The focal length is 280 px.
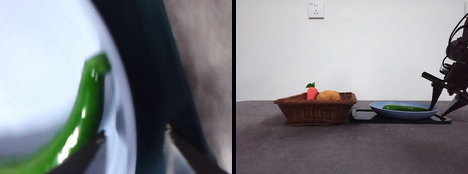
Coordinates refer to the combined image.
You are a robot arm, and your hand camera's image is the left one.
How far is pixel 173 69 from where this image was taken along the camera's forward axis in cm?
12.8

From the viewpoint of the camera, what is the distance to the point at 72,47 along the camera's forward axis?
5.71 inches

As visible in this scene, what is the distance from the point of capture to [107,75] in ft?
0.414

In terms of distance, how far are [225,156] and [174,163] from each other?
31mm

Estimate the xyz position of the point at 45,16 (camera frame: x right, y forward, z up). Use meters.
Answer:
(-0.037, 0.151, 0.037)

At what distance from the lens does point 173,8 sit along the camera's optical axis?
0.125 metres

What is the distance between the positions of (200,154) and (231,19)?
56 mm

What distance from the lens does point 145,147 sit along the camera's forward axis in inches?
5.75

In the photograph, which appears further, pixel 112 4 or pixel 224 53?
pixel 112 4

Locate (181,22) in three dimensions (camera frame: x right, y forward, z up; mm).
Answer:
(30, 125, 29)

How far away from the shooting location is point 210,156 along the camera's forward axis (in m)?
0.127

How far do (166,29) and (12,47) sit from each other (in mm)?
96

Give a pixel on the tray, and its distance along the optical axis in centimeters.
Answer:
[144, 59], 13.6 centimeters

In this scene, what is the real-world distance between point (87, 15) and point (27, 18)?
42mm

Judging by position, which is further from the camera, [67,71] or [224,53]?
[67,71]

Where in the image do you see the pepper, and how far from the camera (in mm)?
(26, 166), 151 mm

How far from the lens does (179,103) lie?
0.426 ft

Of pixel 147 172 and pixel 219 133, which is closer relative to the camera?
pixel 219 133

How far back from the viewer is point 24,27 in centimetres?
16.2
